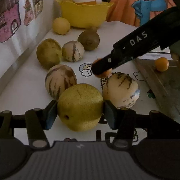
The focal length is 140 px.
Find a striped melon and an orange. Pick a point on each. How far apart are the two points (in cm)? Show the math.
Striped melon: at (73, 51), depth ~ 28.1 cm
Orange: at (104, 73), depth ~ 19.9 cm
Gap across the image ~ 6.5 cm
Depth gap = 28.1 - 19.9 = 8.2 cm
Straight-line distance = sqrt(gap across the image**2 + depth gap**2) = sqrt(6.5**2 + 8.2**2) = 10.5 cm
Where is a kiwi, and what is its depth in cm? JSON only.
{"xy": [89, 40], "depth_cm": 32.6}
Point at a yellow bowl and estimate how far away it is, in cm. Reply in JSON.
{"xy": [84, 15], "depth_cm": 43.6}
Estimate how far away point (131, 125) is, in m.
0.075
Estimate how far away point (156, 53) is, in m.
0.337
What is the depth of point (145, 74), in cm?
25.5
